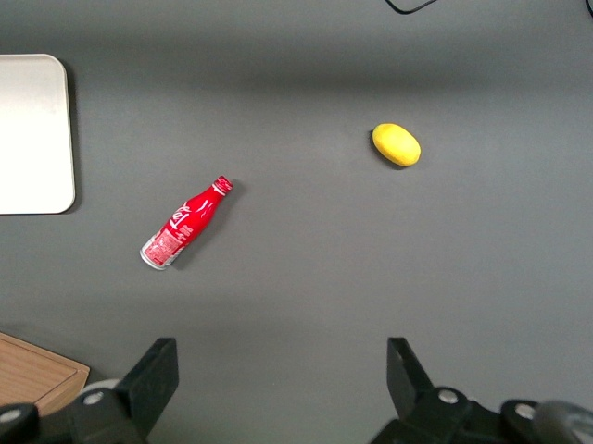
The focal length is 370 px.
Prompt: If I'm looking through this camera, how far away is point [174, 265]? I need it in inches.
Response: I'd estimate 23.6 inches.

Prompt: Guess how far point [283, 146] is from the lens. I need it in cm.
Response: I'd say 58.1 centimeters.

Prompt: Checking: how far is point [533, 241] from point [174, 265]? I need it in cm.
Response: 58.6 centimeters

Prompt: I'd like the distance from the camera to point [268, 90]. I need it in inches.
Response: The depth is 22.5 inches.

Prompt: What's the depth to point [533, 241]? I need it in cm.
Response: Around 60.4 centimeters.

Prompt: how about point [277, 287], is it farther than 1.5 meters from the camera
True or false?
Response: False.

